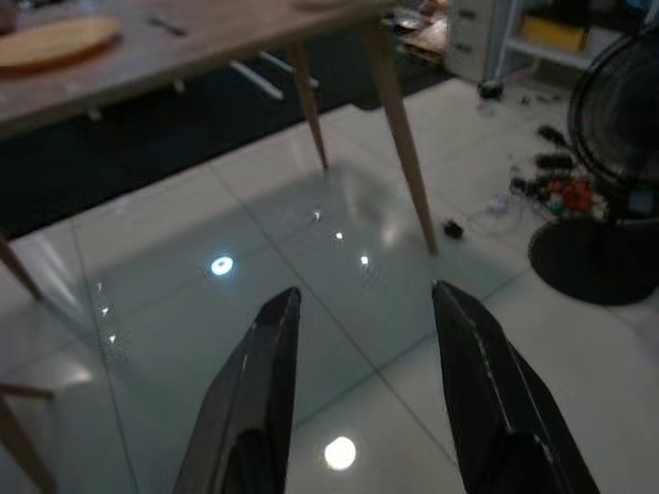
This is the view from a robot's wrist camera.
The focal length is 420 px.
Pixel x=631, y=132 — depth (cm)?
84.4 cm.

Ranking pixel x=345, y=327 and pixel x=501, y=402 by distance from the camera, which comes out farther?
Pixel x=345, y=327.

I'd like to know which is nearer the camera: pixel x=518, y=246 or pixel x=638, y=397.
Pixel x=638, y=397.

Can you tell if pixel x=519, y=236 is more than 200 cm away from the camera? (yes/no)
No.

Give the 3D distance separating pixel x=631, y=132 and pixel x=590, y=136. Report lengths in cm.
7.1 cm.

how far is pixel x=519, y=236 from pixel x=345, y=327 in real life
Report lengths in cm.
58.6 cm.

